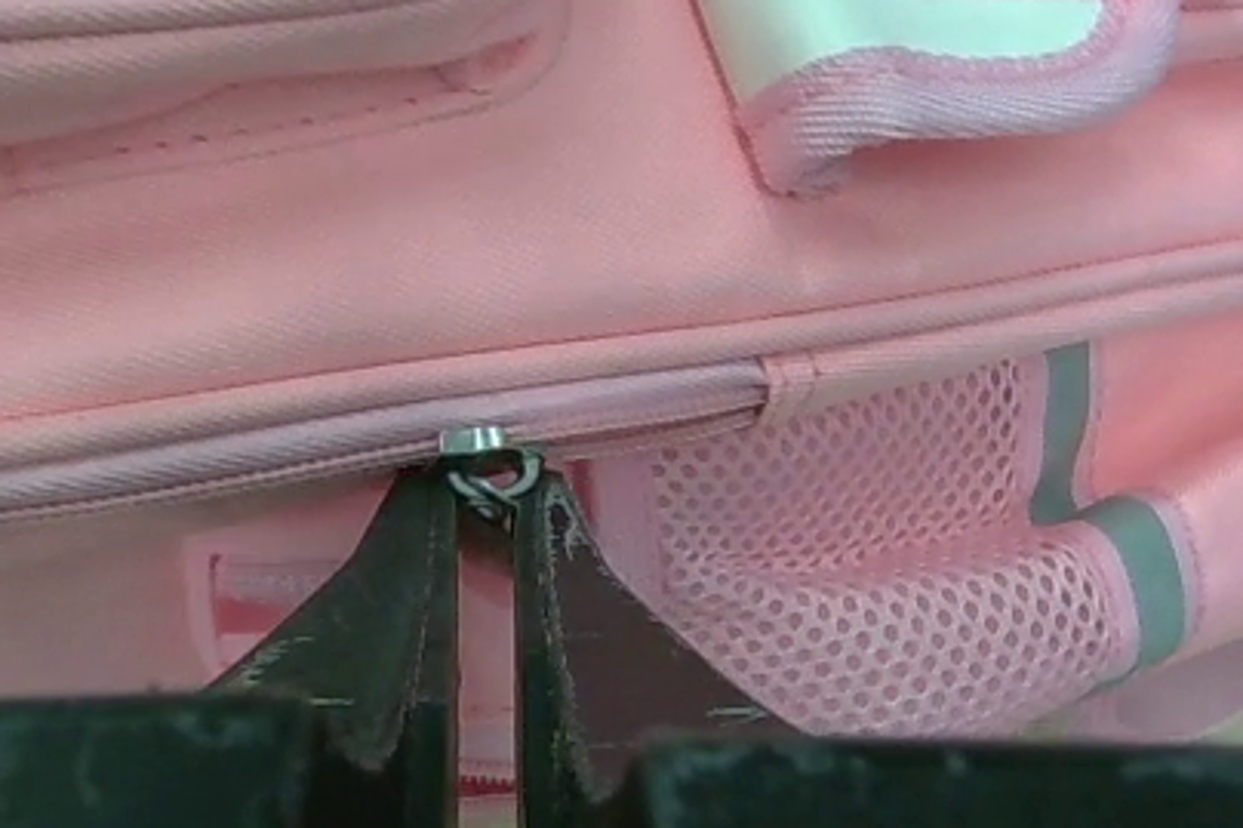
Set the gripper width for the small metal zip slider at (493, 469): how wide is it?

1.1 cm

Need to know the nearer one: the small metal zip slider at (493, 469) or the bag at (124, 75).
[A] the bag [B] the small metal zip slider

A

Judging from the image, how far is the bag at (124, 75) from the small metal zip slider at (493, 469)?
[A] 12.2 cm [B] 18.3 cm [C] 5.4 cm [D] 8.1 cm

C

